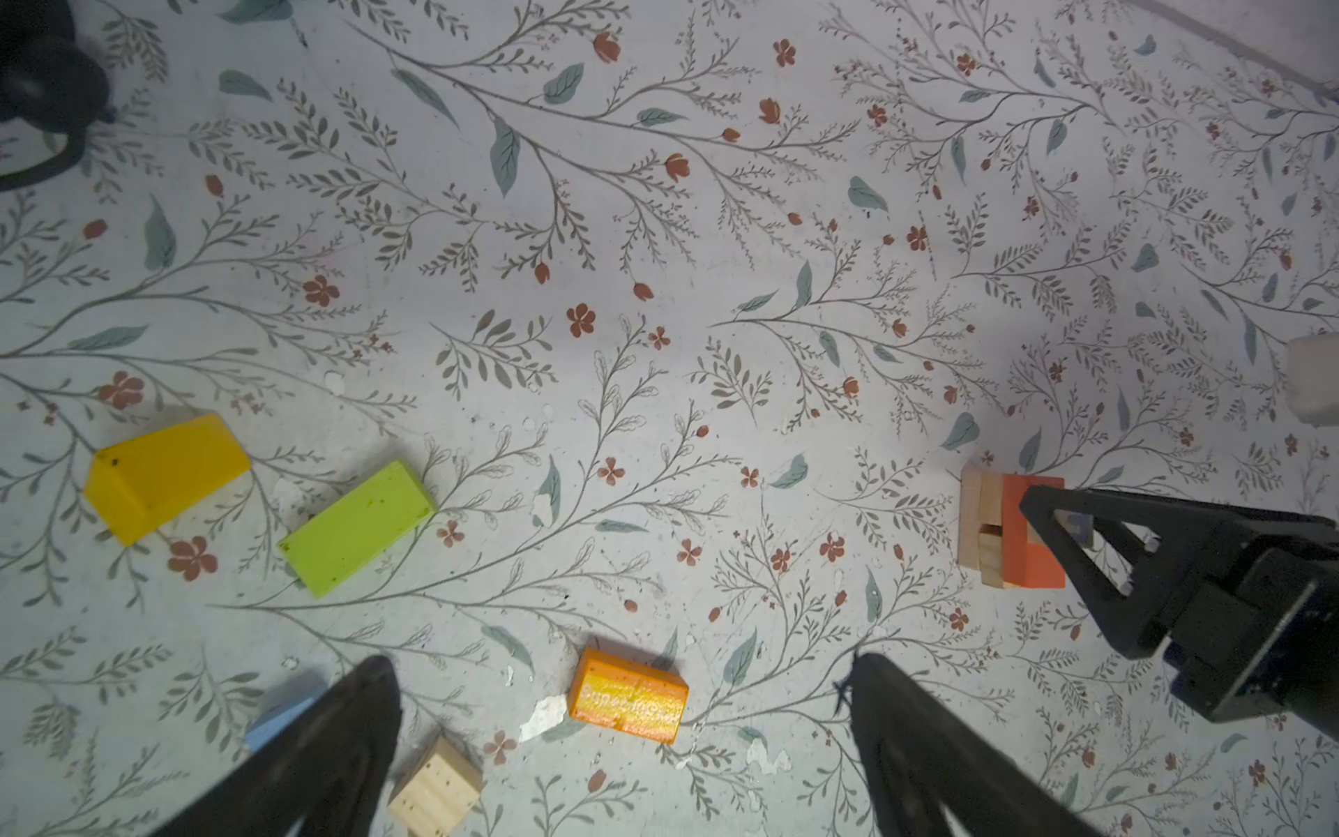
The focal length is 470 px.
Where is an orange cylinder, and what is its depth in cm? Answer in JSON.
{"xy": [630, 697], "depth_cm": 23.9}
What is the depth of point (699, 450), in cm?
27.1
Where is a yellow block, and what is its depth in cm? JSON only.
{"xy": [164, 474], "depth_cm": 19.3}
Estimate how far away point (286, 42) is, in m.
0.233
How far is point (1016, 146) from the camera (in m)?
0.343
